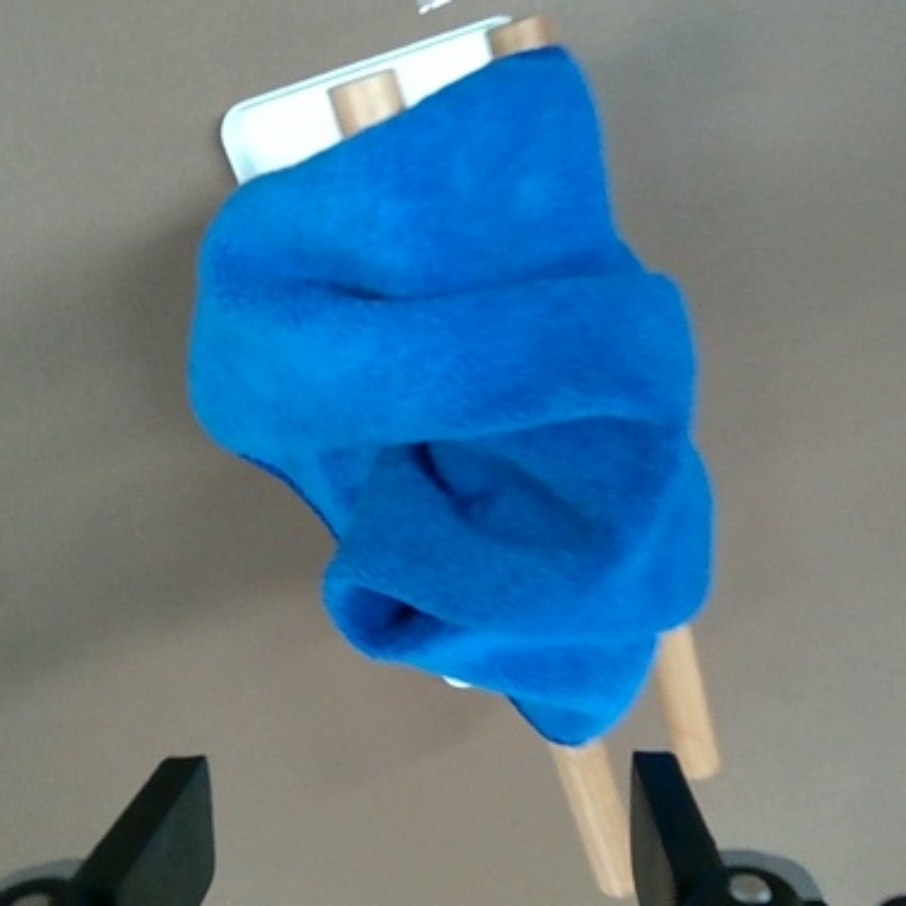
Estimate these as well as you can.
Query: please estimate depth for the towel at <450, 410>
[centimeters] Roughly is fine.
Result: 19 cm
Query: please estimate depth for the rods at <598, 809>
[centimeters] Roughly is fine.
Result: 26 cm
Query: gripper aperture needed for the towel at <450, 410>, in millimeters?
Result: 98 mm
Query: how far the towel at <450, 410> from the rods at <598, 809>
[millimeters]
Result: 137 mm
